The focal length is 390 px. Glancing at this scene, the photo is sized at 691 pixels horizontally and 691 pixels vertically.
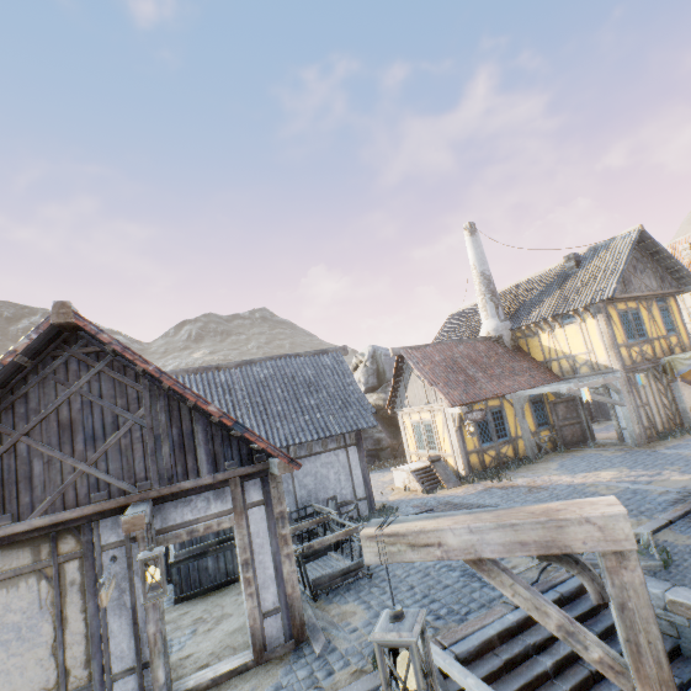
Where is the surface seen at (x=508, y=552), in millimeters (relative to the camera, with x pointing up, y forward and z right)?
(-1162, 2219, 916)

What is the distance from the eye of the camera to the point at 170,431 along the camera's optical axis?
21.6 feet

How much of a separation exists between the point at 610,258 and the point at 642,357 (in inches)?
178

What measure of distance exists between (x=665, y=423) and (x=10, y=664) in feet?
67.9

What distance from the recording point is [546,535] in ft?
7.06

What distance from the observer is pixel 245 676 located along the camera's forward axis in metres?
6.36

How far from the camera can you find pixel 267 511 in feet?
23.3

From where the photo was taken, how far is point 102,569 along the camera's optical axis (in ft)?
20.0

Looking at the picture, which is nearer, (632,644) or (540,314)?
(632,644)

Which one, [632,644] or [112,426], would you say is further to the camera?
[112,426]

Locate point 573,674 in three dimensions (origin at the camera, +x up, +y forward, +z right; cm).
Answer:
(-469, 566, 326)

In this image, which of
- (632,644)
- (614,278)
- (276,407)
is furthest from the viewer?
(614,278)

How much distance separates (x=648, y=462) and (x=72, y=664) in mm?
15666

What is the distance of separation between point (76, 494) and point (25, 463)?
822 mm

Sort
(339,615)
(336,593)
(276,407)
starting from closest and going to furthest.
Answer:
(339,615), (336,593), (276,407)

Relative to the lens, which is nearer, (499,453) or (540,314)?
(499,453)

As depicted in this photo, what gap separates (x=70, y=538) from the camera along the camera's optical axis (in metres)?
6.05

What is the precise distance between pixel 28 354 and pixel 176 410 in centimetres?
217

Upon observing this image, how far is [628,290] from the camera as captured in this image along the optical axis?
1653 centimetres

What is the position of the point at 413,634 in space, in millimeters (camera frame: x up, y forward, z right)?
(-1621, 2240, 383)

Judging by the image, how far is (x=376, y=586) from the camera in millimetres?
8386

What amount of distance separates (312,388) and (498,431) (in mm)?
8279

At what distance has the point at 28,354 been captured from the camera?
18.9ft
